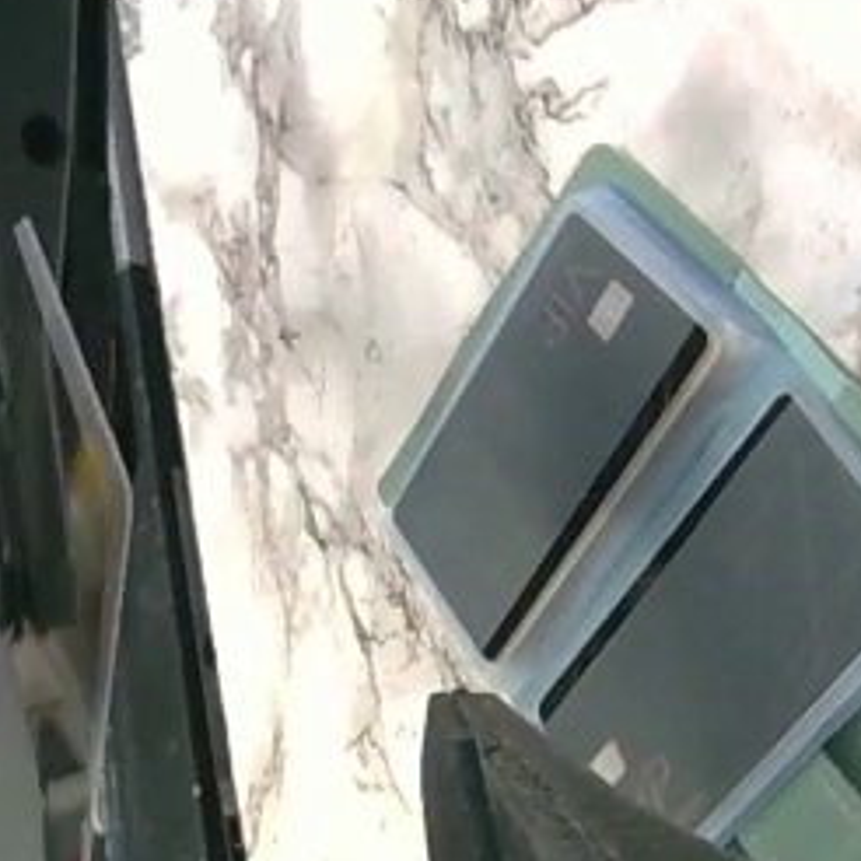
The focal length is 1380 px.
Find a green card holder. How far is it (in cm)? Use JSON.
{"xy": [841, 824], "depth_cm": 21.6}
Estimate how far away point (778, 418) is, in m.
0.244
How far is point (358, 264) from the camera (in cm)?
41.7
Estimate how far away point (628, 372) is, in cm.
27.5
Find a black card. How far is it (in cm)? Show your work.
Pixel: (593, 351)
Opposite edges: (431, 581), (642, 276)
Span in pixels = sqrt((642 - 431)^2 + (581 - 276)^2) = 371 px
True span ≈ 8.4 cm
Depth = focal length * true span / span in pixels = 1380 * 8.4 / 371 = 31.2 cm
